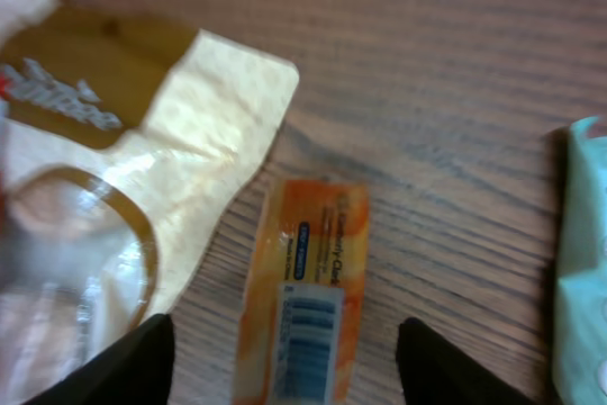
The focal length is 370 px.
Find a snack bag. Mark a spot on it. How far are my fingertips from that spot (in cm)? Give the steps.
Where the fingertips would meet: pixel (288, 335), depth ≈ 9.5 cm
Snack bag: pixel (306, 277), depth ≈ 8.8 cm
Forward = object depth - fingertip depth = 8.8 - 9.5 = -0.7 cm
Right of the fingertips ≈ 0.4 cm
Down from the fingertips ≈ -1.7 cm
Distance = √(forward² + right² + down²) = √((-0.7)² + 0.4² + (-1.7)²) = 1.9 cm
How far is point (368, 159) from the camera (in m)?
0.139
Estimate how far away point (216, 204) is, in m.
0.135
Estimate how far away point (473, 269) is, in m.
0.132
